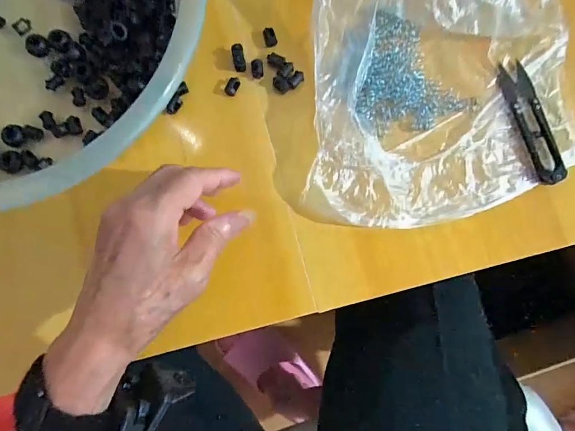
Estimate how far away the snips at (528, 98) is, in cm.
31.0
